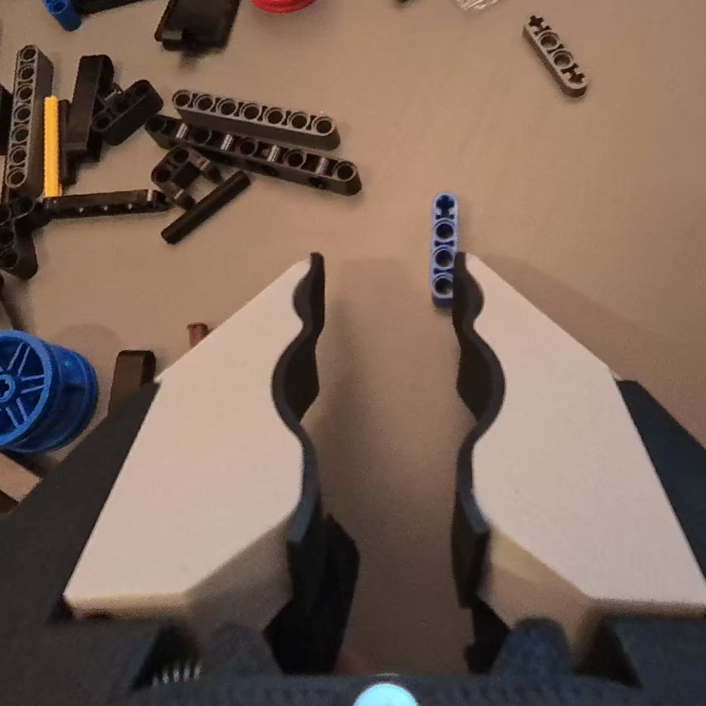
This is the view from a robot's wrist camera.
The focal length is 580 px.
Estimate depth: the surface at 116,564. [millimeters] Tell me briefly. Close to 70 millimetres.
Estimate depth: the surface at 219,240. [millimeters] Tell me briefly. Close to 176 millimetres.
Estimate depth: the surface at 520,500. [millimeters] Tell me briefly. Close to 73 millimetres.
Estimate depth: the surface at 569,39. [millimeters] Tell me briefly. Close to 170 millimetres.
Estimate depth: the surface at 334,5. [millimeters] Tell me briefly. Close to 190 millimetres.
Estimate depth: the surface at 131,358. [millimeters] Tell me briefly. Close to 164 millimetres.
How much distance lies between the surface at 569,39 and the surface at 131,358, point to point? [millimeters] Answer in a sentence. It comes to 161 millimetres.
